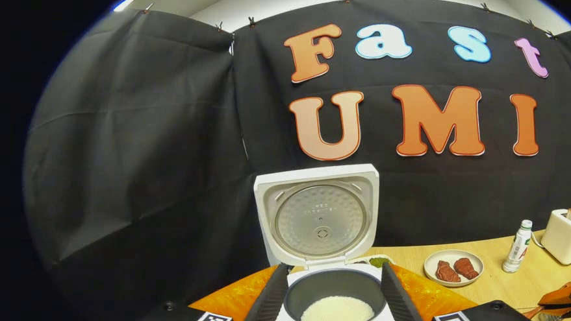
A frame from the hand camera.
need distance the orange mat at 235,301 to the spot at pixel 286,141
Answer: ~90.8 cm.
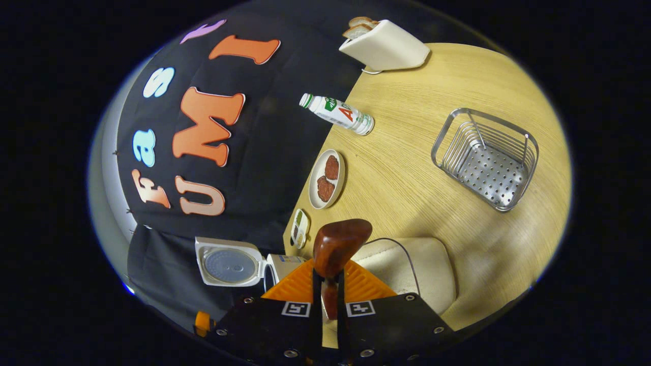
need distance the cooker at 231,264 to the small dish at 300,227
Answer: ~32.8 cm.
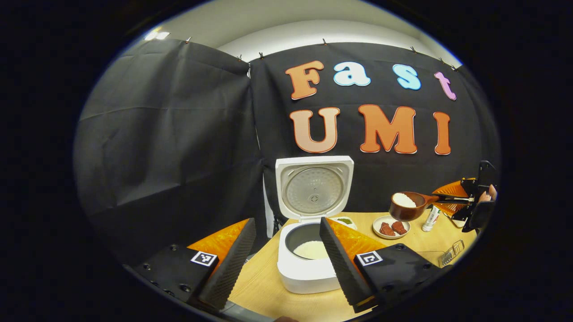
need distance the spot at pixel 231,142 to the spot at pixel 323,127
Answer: ~57.7 cm.
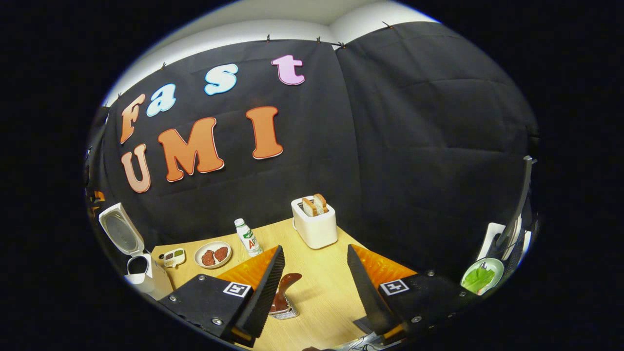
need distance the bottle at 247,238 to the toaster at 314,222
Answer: ~24.9 cm.
